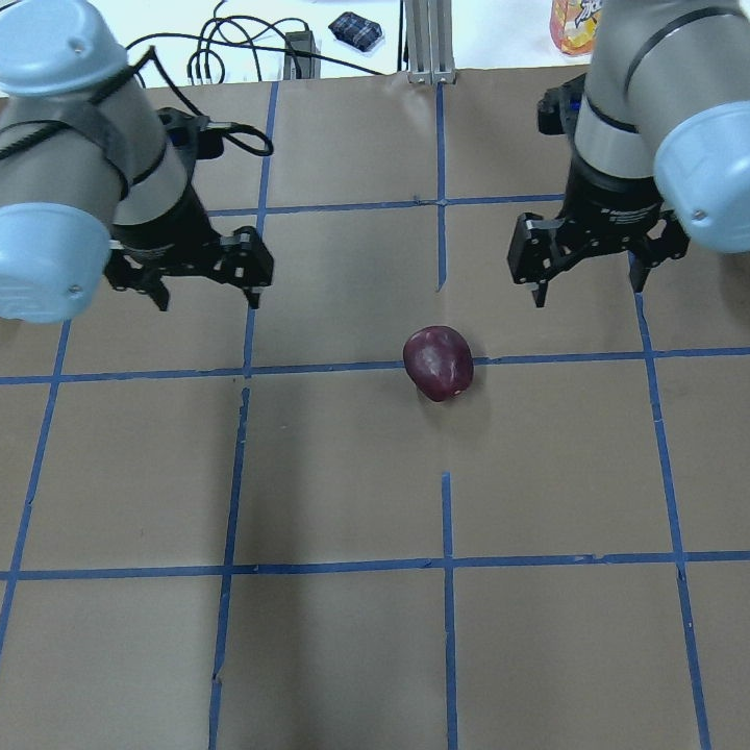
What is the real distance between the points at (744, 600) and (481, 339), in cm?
40.7
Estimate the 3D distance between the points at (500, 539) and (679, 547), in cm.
19.1
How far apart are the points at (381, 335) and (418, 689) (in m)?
0.405
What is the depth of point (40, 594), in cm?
79.8
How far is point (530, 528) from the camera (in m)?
0.796
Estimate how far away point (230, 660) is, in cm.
75.4
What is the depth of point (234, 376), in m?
0.896
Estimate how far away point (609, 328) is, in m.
0.896
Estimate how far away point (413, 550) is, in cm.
79.5
